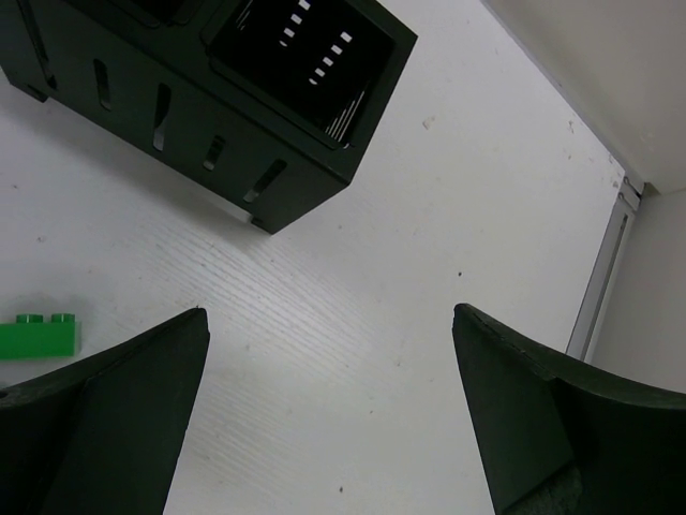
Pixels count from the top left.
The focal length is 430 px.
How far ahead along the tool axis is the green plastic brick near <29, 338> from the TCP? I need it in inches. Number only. 1.2
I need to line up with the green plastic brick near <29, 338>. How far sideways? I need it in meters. left: 0.162
